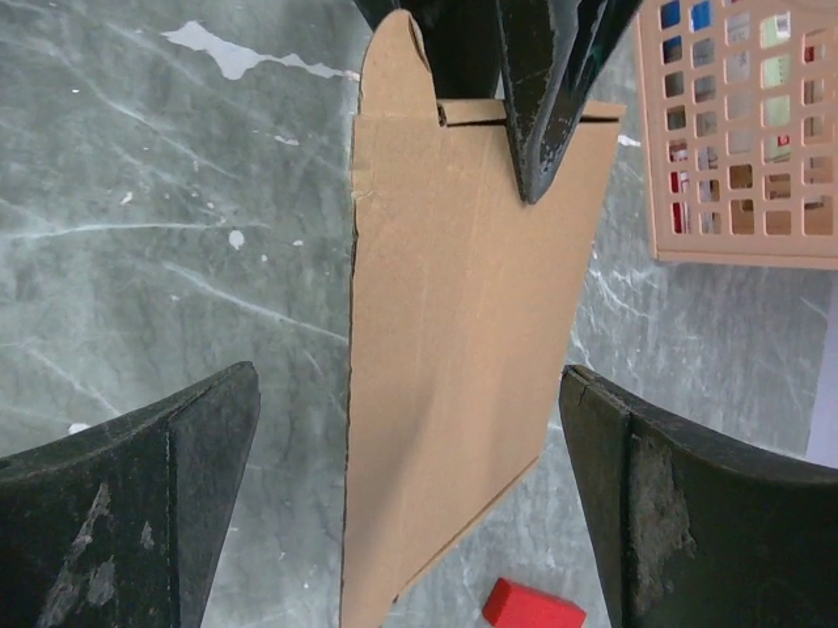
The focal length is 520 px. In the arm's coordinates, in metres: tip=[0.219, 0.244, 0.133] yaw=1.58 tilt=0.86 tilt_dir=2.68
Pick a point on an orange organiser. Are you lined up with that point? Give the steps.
Orange organiser: pixel (740, 131)
Where the gripper would land if it went straight down: (405, 362)
Error right in the picture ≈ 0.240 m
Error up in the picture ≈ 0.102 m
Picture right, in the arm's axes = (cos(yaw), sin(yaw)) = (cos(1.58), sin(1.58)) = (-0.009, 1.000)
Picture up, in the arm's axes = (-sin(yaw), cos(yaw)) = (-1.000, -0.009)
Move = error right * picture right + error up * picture up = 0.240 * (-0.009, 1.000) + 0.102 * (-1.000, -0.009) = (-0.104, 0.239) m
Goal = tip + move = (0.219, 0.244) + (-0.104, 0.239) = (0.115, 0.483) m
Distance to move = sqrt((-0.104)^2 + 0.239^2) = 0.261 m
Lined up (within 0.02 m)? 0.261 >= 0.02, so no
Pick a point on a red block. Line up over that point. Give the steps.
Red block: pixel (530, 605)
Where the gripper would land if it went straight down: (405, 362)
Error right in the picture ≈ 0.145 m
Error up in the picture ≈ -0.207 m
Picture right, in the arm's axes = (cos(yaw), sin(yaw)) = (cos(1.58), sin(1.58)) = (-0.009, 1.000)
Picture up, in the arm's axes = (-sin(yaw), cos(yaw)) = (-1.000, -0.009)
Move = error right * picture right + error up * picture up = 0.145 * (-0.009, 1.000) + (-0.207) * (-1.000, -0.009) = (0.206, 0.147) m
Goal = tip + move = (0.219, 0.244) + (0.206, 0.147) = (0.425, 0.391) m
Distance to move = sqrt(0.206^2 + 0.147^2) = 0.253 m
Lined up before moving (within 0.02 m)? 0.253 >= 0.02, so no
